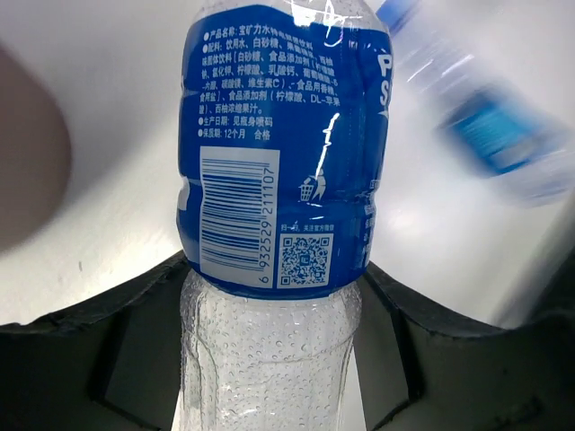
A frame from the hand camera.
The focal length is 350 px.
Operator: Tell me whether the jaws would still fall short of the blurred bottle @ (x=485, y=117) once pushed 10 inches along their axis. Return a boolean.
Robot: false
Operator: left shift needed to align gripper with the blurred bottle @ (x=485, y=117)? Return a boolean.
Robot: false
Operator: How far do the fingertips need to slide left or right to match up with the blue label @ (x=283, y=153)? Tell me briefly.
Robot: Maybe 0.2 inches right.
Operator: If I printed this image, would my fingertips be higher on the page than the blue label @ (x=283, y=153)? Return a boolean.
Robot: False.
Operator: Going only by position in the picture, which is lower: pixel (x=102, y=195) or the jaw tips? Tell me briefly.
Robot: In the picture, the jaw tips appear lower than pixel (x=102, y=195).
